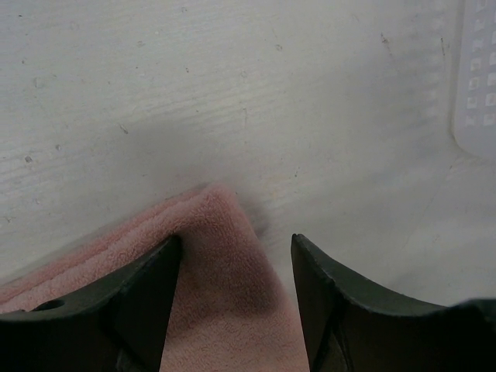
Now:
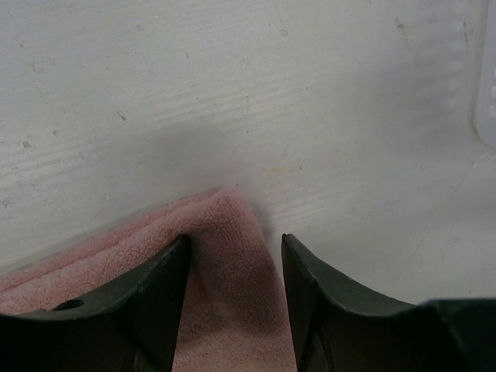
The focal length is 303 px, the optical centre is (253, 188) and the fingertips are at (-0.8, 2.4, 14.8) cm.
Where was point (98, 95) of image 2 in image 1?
[100, 110]
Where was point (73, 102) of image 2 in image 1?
[75, 117]
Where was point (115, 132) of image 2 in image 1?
[117, 146]
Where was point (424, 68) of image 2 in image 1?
[407, 80]
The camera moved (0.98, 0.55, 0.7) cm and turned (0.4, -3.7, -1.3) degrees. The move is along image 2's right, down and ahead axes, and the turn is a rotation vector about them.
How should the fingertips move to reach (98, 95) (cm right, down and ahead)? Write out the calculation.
Same point in image 1: (100, 110)
Lens distortion: small
With the camera's turn undone = (100, 110) rotated by (-0.4, 3.7, 1.3) degrees = (126, 111)
Shift in x = 126 - 98 = 28 px
Pixels from centre = 126 - 253 = -127 px
Depth = (focal length × move right - pixels from centre × move ahead) / shift = (303 × 0.98 - (-127) × 0.7) / 28 = (296.94 - (-88.9)) / 28 = 385.84 / 28 = 13.8 cm
Right of the camera = (x - centre x) × depth / focal length = (98 - 253) × 13.8 / 303 = -7.1 cm
Down from the camera = (y - centre y) × depth / focal length = (95 - 188) × 13.8 / 303 = -4.2 cm
From the fingertips = (right, down, depth) - fingertips = (-7.1, -4.2, 13.8) - (-0.8, 2.4, 14.8) = (-6.3, -6.6, -1.0) cm
Between the fingers? no
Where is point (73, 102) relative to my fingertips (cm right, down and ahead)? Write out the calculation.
Same point in image 1: (75, 117)
Lens distortion: small
With the camera's turn undone = (75, 117) rotated by (-0.4, 3.7, 1.3) degrees = (102, 118)
Shift in x = 102 - 73 = 29 px
Pixels from centre = 102 - 253 = -151 px
Depth = (focal length × move right - pixels from centre × move ahead) / shift = (303 × 0.98 - (-151) × 0.7) / 29 = (296.94 - (-105.7)) / 29 = 402.64 / 29 = 13.9 cm
Right of the camera ≈ -8.4 cm
Down from the camera ≈ -4.0 cm
From the fingertips = (right, down, depth) - fingertips = (-8.4, -4.0, 13.9) - (-0.8, 2.4, 14.8) = (-7.6, -6.4, -0.9) cm
Between the fingers? no
